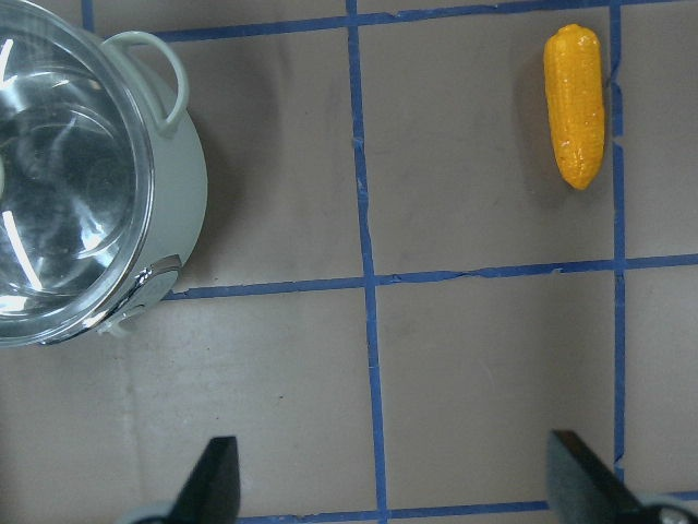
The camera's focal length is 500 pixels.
(1) Does the pot at column 103, row 168 appear on the right-hand side relative to the gripper? Return a boolean.
Solution: false
(2) How much reach is still needed along the approach axis to get level with the pot at column 103, row 168? Roughly is fine.
Solution: Along where the gripper points, the separation between its tips and the pot at column 103, row 168 is 288 millimetres.
(3) Tell me whether the pot at column 103, row 168 is above or below the gripper axis in the wrist view, and how far. Roughly is fine.
Solution: In the gripper's frame, the pot at column 103, row 168 sits relative to its pointing line, up or down, at 113 millimetres up.
